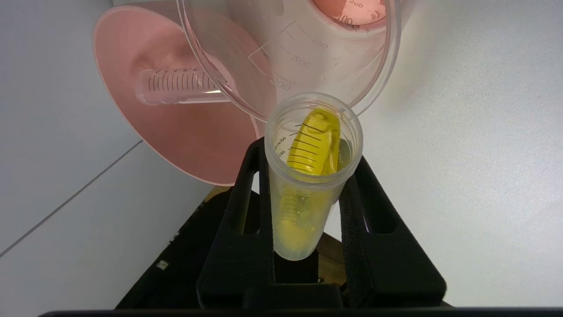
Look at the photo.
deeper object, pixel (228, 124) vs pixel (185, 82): pixel (228, 124)
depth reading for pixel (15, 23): 0.213 metres
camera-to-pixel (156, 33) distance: 0.224 metres
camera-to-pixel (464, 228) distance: 0.254 metres
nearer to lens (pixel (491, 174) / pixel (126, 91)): pixel (491, 174)
